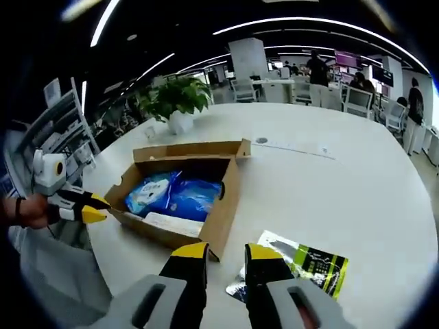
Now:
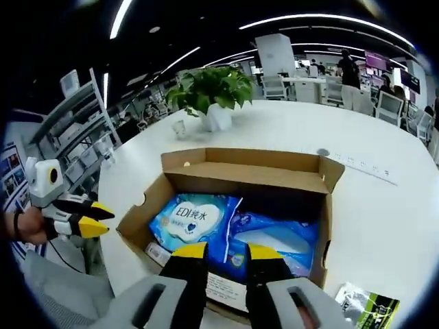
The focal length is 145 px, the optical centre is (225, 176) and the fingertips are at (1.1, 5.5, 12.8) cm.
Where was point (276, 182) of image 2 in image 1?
[202, 156]
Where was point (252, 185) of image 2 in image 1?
[186, 160]
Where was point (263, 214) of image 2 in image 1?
[194, 180]
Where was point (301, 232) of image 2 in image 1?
[214, 185]
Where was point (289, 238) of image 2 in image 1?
[206, 190]
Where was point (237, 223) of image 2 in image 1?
[178, 186]
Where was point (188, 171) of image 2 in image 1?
[151, 159]
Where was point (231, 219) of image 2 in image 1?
[173, 183]
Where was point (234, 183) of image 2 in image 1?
[177, 161]
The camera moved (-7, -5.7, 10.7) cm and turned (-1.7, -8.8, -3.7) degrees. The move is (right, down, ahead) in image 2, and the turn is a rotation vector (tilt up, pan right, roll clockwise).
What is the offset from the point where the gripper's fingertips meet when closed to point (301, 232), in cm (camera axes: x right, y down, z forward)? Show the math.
In image 1: (214, 185)
Lens distortion: too large to triangulate
Estimated depth ≈ 14.9 cm
Right of the camera ≈ 9.1 cm
Down from the camera ≈ 6.8 cm
From the fingertips = (right, down, depth) − fingertips = (9.1, 6.8, 14.9) − (1.1, 5.5, 12.8) = (8.0, 1.3, 2.1) cm
Between the fingers? no
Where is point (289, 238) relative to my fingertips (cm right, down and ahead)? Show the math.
In image 1: (206, 190)
Lens distortion: too large to triangulate
Estimated depth ≈ 14.8 cm
Right of the camera ≈ 7.5 cm
Down from the camera ≈ 7.4 cm
From the fingertips = (right, down, depth) − fingertips = (7.5, 7.4, 14.8) − (1.1, 5.5, 12.8) = (6.4, 1.9, 2.0) cm
Between the fingers? no
